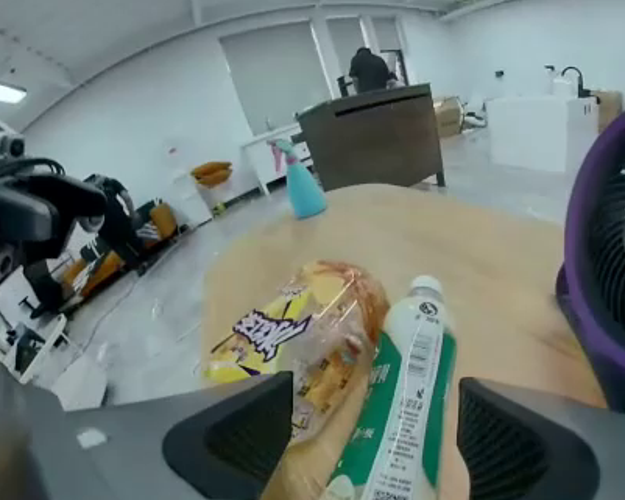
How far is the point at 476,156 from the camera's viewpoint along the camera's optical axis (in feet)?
6.207

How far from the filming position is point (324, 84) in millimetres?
3404

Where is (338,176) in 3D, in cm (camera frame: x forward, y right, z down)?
(131.5, 14.0, -42.0)

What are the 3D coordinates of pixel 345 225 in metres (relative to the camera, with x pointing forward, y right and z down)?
(0.463, 0.064, -0.050)

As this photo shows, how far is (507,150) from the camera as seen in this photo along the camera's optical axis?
1410mm

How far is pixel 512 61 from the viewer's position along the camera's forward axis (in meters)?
2.567

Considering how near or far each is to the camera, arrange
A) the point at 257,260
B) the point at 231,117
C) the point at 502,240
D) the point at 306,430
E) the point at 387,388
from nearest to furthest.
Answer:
the point at 387,388, the point at 306,430, the point at 502,240, the point at 257,260, the point at 231,117

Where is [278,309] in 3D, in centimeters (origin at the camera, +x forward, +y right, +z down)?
(18.4, -2.8, 4.6)

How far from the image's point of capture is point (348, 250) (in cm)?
37.6

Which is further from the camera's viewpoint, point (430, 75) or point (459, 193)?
point (430, 75)

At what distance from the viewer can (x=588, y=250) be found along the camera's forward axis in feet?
0.298

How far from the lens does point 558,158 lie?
1.016 metres

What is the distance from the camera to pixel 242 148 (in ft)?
11.105

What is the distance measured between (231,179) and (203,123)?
2.898ft

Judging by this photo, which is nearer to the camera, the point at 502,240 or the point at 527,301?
the point at 527,301

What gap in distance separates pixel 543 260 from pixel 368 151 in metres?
1.184

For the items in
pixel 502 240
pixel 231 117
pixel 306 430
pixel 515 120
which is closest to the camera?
pixel 306 430

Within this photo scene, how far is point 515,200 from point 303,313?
58.57 inches

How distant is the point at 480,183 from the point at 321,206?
1.455 m

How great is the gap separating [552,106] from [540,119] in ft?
0.446

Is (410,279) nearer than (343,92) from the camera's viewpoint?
Yes

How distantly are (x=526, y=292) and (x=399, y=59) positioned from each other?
5.169 meters

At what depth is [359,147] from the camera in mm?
1197
